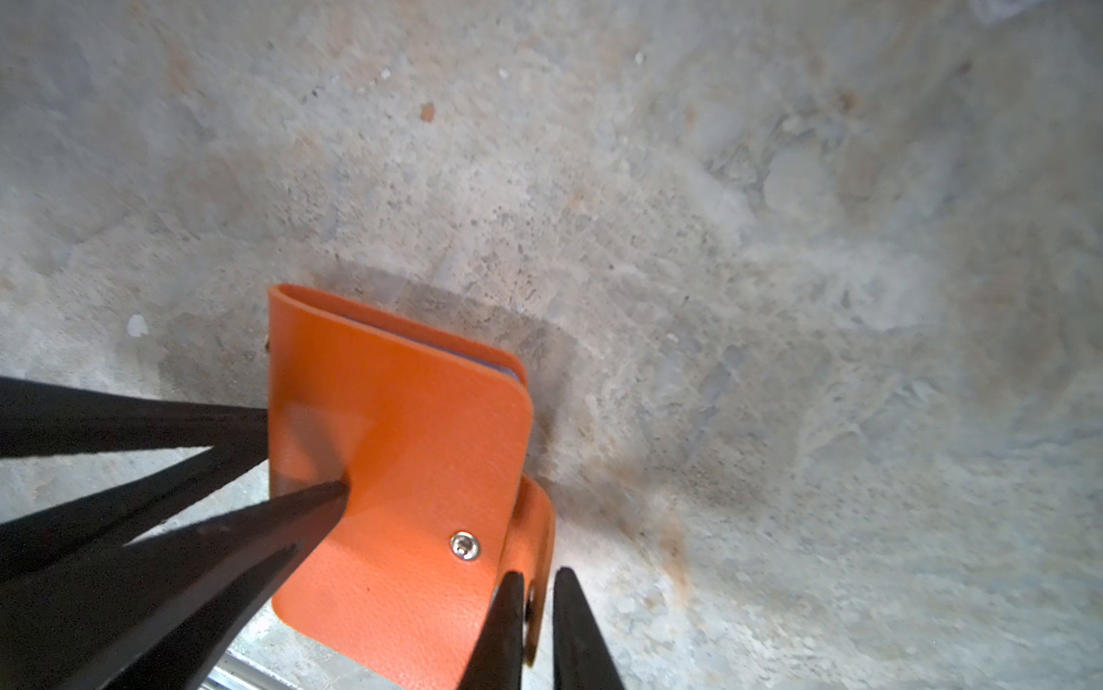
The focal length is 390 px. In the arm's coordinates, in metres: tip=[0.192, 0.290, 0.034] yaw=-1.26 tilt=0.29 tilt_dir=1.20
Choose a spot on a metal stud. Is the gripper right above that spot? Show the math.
Metal stud: at (464, 547)
Where the gripper would land: (537, 560)
Gap right in the picture ≈ -0.018 m
Gap up in the picture ≈ 0.005 m
Picture right, in the arm's axes = (cos(yaw), sin(yaw)) = (cos(-1.26), sin(-1.26)) = (0.306, -0.952)
Picture up, in the arm's axes = (-sin(yaw), cos(yaw)) = (0.952, 0.306)
Move = gap right * picture right + gap up * picture up = -0.018 * (0.306, -0.952) + 0.005 * (0.952, 0.306) = (-0.001, 0.019) m
Goal = tip + move = (0.192, 0.290) + (-0.001, 0.019) = (0.191, 0.309) m
Distance to move = sqrt((-0.001)^2 + 0.019^2) = 0.019 m
Lined up (within 0.02 m)? 0.019 < 0.02, so yes
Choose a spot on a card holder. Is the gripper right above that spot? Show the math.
Card holder: at (405, 447)
Where the gripper would land: (537, 560)
Gap right in the picture ≈ -0.032 m
Gap up in the picture ≈ 0.030 m
Picture right, in the arm's axes = (cos(yaw), sin(yaw)) = (cos(-1.26), sin(-1.26)) = (0.306, -0.952)
Picture up, in the arm's axes = (-sin(yaw), cos(yaw)) = (0.952, 0.306)
Move = gap right * picture right + gap up * picture up = -0.032 * (0.306, -0.952) + 0.030 * (0.952, 0.306) = (0.019, 0.040) m
Goal = tip + move = (0.192, 0.290) + (0.019, 0.040) = (0.211, 0.330) m
Distance to move = sqrt(0.019^2 + 0.040^2) = 0.044 m
Lined up (within 0.02 m)? 0.044 >= 0.02, so no
